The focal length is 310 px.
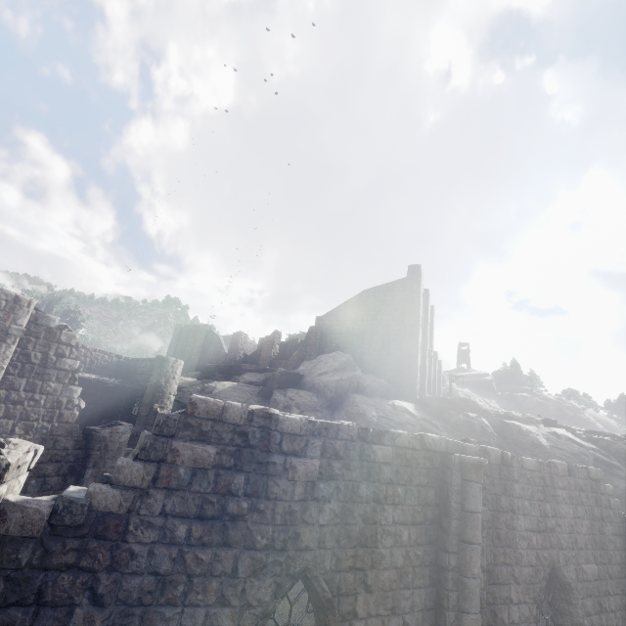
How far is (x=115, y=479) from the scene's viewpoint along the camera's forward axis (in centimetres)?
510

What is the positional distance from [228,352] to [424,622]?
102ft

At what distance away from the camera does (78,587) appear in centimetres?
462

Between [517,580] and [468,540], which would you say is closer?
[468,540]

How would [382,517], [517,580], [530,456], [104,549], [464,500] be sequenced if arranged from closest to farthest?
[104,549] → [382,517] → [464,500] → [517,580] → [530,456]

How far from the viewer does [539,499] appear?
973 centimetres

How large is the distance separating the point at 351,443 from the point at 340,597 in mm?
2854

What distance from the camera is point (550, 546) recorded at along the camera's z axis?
9.41 meters

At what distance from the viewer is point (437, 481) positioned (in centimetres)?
803

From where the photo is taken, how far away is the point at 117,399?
72.9 ft

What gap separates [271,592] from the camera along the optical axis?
18.7 feet

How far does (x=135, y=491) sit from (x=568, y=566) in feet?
41.0

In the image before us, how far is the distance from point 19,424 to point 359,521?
12.1 m

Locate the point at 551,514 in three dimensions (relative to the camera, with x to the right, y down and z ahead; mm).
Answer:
(7437, 6307, 9773)

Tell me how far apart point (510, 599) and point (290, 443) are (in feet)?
25.1

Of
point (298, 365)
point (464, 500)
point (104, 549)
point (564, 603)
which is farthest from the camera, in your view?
point (298, 365)

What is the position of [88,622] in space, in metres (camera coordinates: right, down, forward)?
(-3.28, 4.52, 4.57)

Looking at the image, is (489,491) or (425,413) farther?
(425,413)

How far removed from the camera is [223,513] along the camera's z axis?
18.6 ft

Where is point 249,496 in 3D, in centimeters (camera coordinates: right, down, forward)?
(-119, 347, 592)

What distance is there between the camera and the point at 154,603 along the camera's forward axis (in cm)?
495

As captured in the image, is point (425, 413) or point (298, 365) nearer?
point (425, 413)

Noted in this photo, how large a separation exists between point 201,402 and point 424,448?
5.69 m
